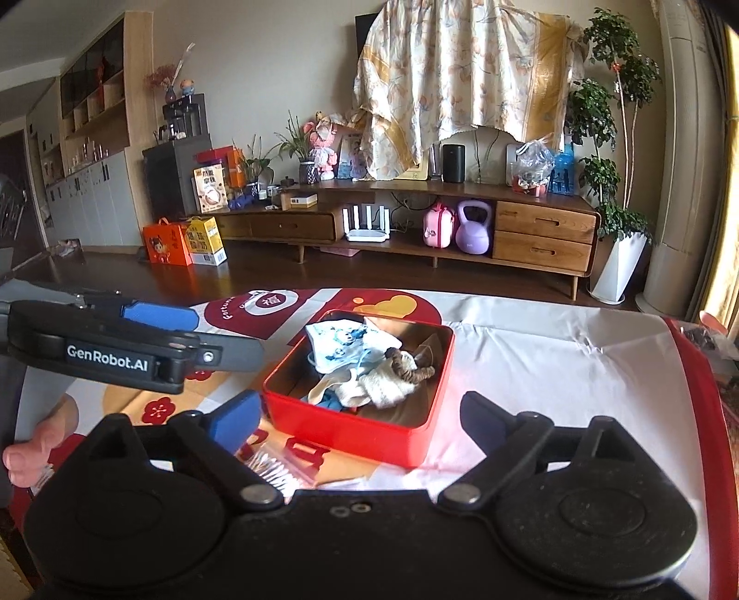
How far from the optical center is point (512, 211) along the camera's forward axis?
1.422 m

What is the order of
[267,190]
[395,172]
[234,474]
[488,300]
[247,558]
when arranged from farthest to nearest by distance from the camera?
[267,190], [395,172], [488,300], [234,474], [247,558]

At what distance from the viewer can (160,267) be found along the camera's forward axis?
2.234 metres

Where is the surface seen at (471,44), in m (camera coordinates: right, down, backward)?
(0.531, -1.324, -1.233)

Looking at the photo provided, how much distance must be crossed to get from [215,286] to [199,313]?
1.362m

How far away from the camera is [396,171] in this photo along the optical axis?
1759mm

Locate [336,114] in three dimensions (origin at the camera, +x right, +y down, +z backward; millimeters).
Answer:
(-149, -1162, -1753)

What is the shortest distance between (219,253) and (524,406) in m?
2.150

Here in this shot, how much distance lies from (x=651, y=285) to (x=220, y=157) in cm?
277.1

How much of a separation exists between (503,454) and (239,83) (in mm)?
2566

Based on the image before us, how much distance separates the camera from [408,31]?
1314mm

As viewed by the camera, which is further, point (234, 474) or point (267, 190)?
point (267, 190)

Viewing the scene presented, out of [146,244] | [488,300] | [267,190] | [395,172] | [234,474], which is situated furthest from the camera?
[146,244]

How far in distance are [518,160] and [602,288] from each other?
772mm

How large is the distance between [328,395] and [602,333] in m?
0.447

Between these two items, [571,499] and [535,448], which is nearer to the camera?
[571,499]

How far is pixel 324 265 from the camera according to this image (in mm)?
2002

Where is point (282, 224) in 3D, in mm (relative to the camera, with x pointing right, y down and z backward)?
(-465, -522, -1914)

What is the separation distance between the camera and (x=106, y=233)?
2700 mm

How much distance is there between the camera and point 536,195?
4.760 feet

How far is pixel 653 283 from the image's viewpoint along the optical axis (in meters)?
1.282

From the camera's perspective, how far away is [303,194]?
1858 mm

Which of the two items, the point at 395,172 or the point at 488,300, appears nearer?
the point at 488,300
